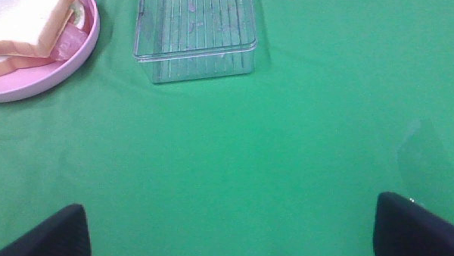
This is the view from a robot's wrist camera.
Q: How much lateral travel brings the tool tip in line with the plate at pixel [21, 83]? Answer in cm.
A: 23 centimetres left
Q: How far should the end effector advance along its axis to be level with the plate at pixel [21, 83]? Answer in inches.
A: approximately 13 inches
